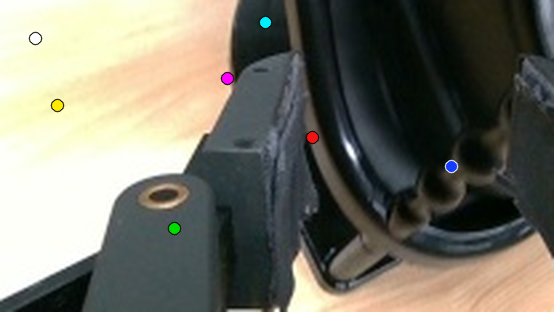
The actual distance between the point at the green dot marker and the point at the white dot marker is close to 31 cm.
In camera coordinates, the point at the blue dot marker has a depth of 17 cm.
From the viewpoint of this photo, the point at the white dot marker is 34 cm away.
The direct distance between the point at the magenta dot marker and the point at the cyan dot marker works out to 4 cm.
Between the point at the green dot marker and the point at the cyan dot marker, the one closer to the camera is the point at the green dot marker.
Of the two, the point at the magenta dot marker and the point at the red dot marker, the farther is the point at the magenta dot marker.
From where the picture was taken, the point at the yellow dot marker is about 33 cm away.
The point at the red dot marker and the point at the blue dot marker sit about 6 cm from each other.
